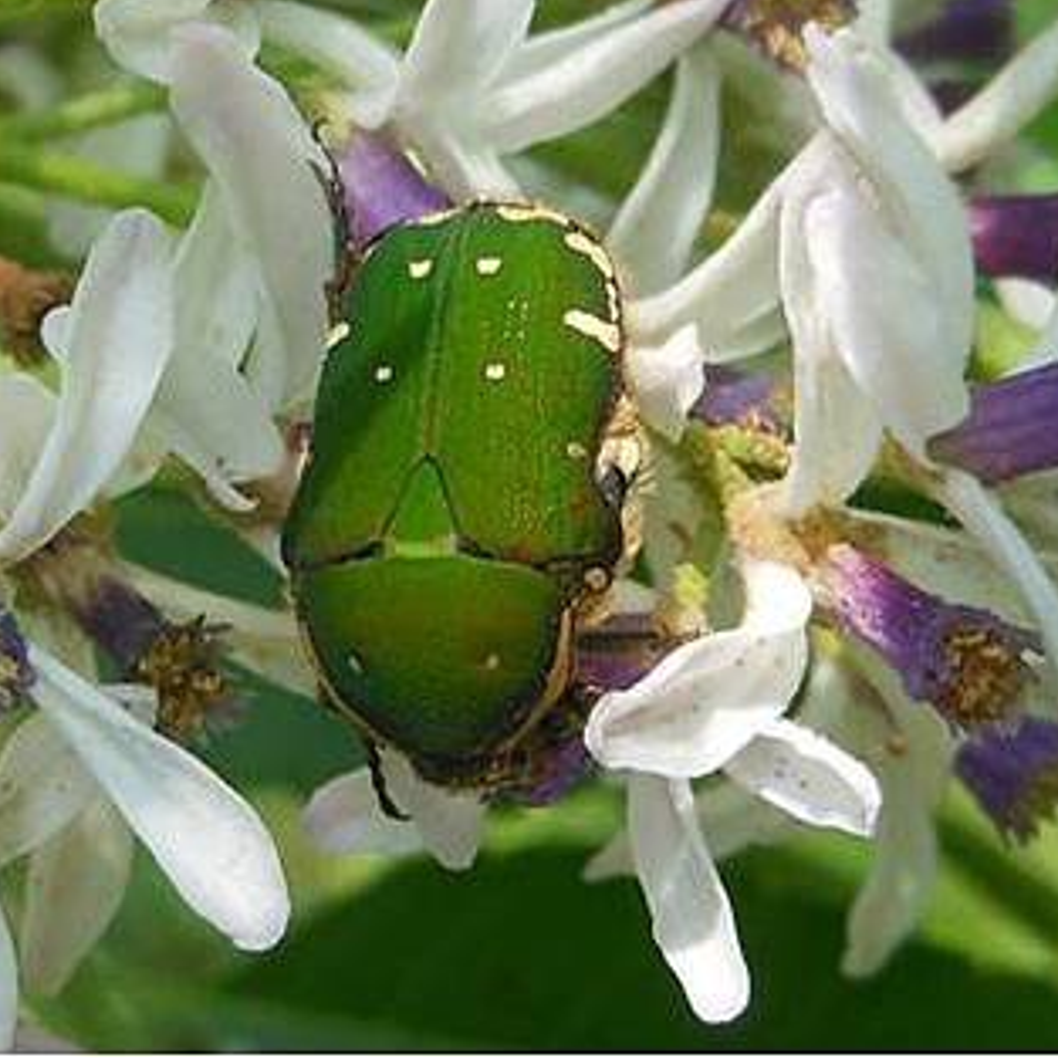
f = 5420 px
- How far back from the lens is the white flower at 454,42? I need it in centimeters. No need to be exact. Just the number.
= 14
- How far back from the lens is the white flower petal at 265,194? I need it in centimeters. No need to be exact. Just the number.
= 13
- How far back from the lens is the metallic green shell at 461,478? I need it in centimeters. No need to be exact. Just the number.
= 13
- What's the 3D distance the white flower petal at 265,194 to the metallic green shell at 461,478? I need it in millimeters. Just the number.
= 9
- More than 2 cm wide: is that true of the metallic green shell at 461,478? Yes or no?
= no
